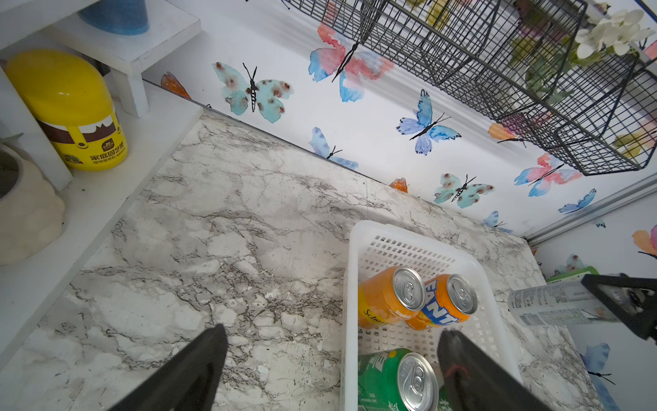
<question>If a wipe transition reveals the image starting from the left edge, is the gripper revealed after or before the orange can seen at (x=391, y=294)?</question>
<answer>before</answer>
<question>If the yellow jar slid straight away from the gripper, which way would it move across this image, right or left?</question>
<answer>left</answer>
<question>Which of the orange can seen at (x=391, y=294) or the yellow jar would a right-to-left scan of the image pass over first?</question>
<answer>the orange can</answer>
